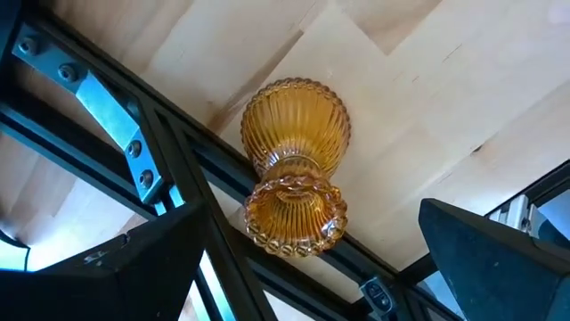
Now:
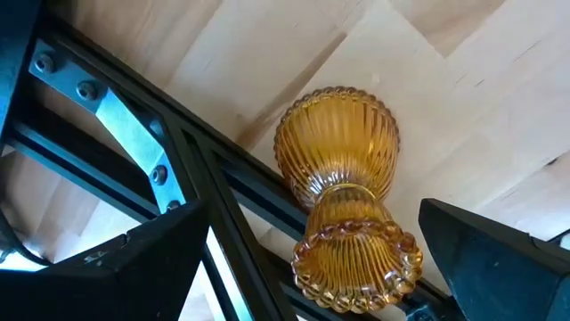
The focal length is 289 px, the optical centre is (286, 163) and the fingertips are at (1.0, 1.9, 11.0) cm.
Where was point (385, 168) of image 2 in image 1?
[335, 149]
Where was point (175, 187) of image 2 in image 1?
[148, 160]
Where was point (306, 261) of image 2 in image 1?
[257, 214]
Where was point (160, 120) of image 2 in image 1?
[136, 102]
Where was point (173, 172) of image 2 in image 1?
[148, 149]
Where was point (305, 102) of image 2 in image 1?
[267, 90]
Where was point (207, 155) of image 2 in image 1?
[179, 135]
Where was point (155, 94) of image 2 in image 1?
[132, 78]
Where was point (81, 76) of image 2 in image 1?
[63, 59]
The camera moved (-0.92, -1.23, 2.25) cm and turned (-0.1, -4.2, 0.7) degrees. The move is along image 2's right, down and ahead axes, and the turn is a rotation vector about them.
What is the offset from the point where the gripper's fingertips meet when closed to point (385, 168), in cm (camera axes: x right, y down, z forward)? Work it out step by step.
Match in image 1: (335, 149)
Lens distortion: small
With the camera's turn undone = (335, 149) rotated by (0.1, 4.2, -0.7) degrees = (357, 148)
Parallax in x = 357 - 385 = -28 px
Pixels from centre = 357 - 286 = 71 px
Depth = (focal length × move right - pixels from centre × move ahead) / parallax = (289 × (-0.92) - 71 × 2.25) / (-28) = (-265.88 - 159.75) / (-28) = -425.63 / (-28) = 15.2 cm
Right of the camera = (x - centre x) × depth / focal length = (385 - 286) × 15.2 / 289 = 5.2 cm
Down from the camera = (y - centre y) × depth / focal length = (168 - 163) × 15.2 / 289 = 0.3 cm
From the fingertips = (right, down, depth) - fingertips = (5.2, 0.3, 15.2) - (1.0, 1.9, 11.0) = (4.2, -1.6, 4.2) cm
Between the fingers? no
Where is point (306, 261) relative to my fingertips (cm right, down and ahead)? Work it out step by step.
Match in image 1: (257, 214)
Lens distortion: small
With the camera's turn undone = (257, 214) rotated by (0.1, 4.2, -0.7) degrees = (279, 213)
Parallax in y = 213 - 261 = -48 px
Pixels from centre = 213 - 163 = 50 px
Depth = (focal length × move down - pixels from centre × move ahead) / parallax = (289 × (-1.23) - 50 × 2.25) / (-48) = (-355.47 - 112.5) / (-48) = -467.97 / (-48) = 9.7 cm
Right of the camera = (x - centre x) × depth / focal length = (306 - 286) × 9.7 / 289 = 0.7 cm
Down from the camera = (y - centre y) × depth / focal length = (261 - 163) × 9.7 / 289 = 3.3 cm
From the fingertips = (right, down, depth) - fingertips = (0.7, 3.3, 9.7) - (1.0, 1.9, 11.0) = (-0.3, 1.4, -1.3) cm
Between the fingers? yes
